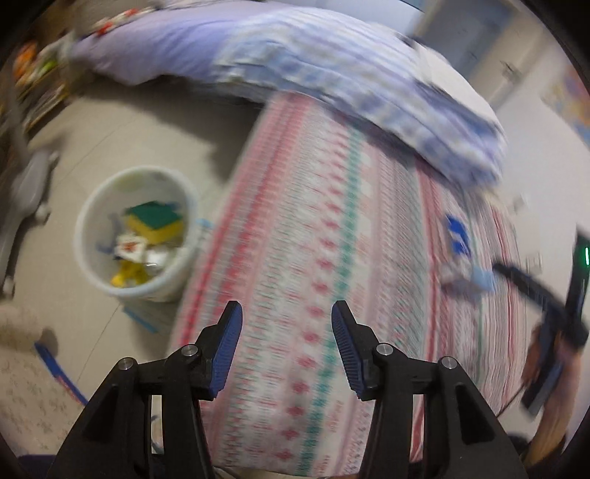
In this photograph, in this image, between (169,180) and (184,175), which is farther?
(184,175)

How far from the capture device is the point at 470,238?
1.189ft

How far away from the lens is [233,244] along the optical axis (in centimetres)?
24.4

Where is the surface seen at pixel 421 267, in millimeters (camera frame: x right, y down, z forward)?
(201, 30, 298)

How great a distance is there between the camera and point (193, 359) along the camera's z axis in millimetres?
68

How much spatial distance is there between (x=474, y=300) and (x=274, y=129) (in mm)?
466

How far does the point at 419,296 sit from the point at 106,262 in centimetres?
47.0

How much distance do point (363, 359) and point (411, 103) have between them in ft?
1.469

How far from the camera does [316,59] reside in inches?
13.14

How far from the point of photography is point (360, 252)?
0.281 meters

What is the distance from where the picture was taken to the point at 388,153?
1.268 feet

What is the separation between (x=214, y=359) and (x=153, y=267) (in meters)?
0.279

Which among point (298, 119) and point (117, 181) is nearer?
point (117, 181)

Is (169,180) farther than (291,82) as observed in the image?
No

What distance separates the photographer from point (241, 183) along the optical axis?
278 millimetres

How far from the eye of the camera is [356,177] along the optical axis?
1.095 feet

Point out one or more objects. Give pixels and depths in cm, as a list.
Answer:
- white trash bin (155, 291): 22.5 cm
- patterned bedsheet (313, 221): 28.1 cm
- green-and-yellow sponge (155, 219): 28.7 cm

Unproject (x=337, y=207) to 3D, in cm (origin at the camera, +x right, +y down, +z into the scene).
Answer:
(6.7, -5.5, 30.0)
